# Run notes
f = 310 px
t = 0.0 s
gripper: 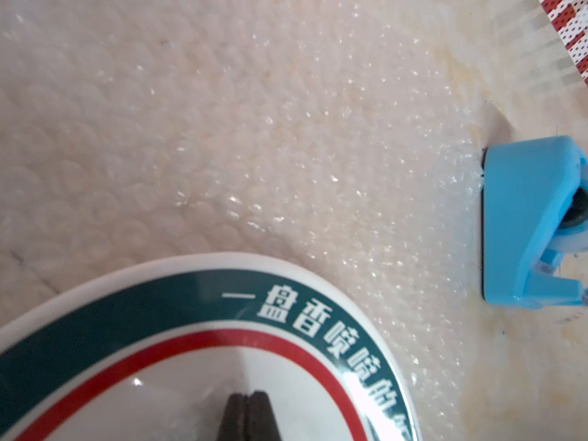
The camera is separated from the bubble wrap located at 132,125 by 3.2 inches.
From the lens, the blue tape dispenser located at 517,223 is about 8.3 inches away.
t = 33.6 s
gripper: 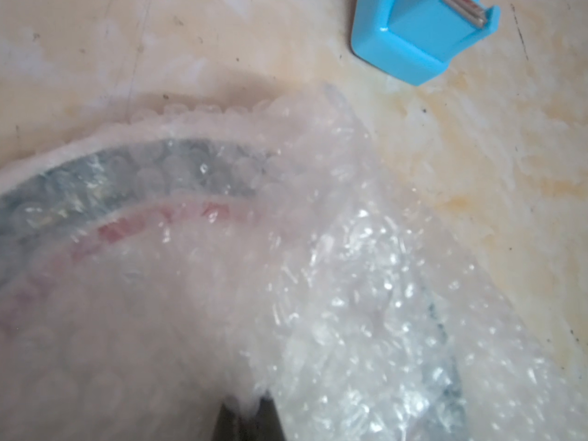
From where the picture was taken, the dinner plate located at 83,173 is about 3.3 inches away.
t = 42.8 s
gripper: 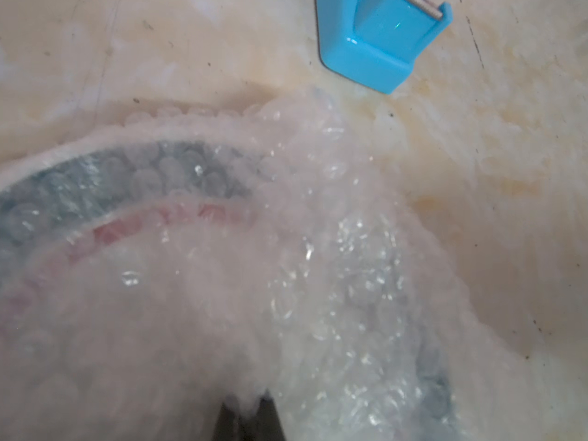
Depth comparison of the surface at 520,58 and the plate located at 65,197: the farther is the surface at 520,58.
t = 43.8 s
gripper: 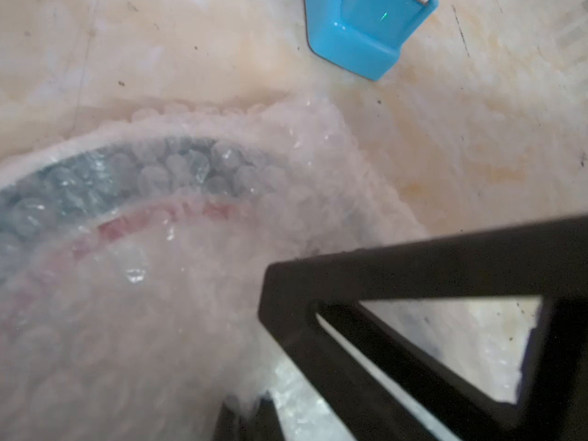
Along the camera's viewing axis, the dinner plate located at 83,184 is 3.3 inches out.
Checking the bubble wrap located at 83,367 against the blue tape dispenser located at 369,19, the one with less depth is the bubble wrap.
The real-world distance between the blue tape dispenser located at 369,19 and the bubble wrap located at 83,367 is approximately 7.1 inches.
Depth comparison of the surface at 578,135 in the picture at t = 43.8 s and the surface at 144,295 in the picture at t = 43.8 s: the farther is the surface at 578,135 in the picture at t = 43.8 s.
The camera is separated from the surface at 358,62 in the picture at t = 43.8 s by 7.0 inches.
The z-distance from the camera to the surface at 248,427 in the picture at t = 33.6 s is 3.1 inches.
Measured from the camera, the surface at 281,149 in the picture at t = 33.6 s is 4.7 inches away.
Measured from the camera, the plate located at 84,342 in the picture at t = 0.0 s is 2.6 inches away.
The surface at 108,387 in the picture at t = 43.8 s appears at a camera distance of 3.1 inches.
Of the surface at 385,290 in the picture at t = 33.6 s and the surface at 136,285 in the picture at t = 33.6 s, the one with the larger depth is the surface at 385,290 in the picture at t = 33.6 s.
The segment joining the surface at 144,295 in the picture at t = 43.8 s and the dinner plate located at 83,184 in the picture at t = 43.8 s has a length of 1.4 inches.
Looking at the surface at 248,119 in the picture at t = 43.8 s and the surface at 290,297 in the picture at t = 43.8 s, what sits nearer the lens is the surface at 290,297 in the picture at t = 43.8 s.
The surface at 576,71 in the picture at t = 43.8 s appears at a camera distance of 15.2 inches.
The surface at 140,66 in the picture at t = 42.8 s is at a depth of 4.4 inches.
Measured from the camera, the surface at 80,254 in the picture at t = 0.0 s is 2.8 inches away.
